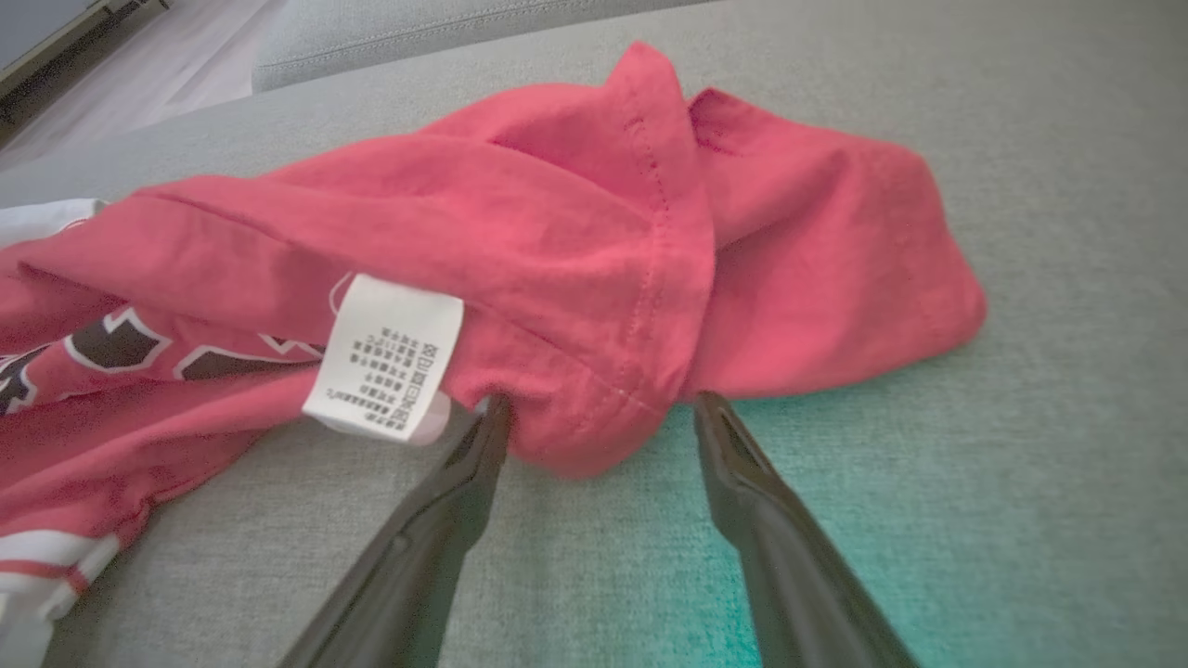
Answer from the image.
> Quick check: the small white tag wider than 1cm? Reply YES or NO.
YES
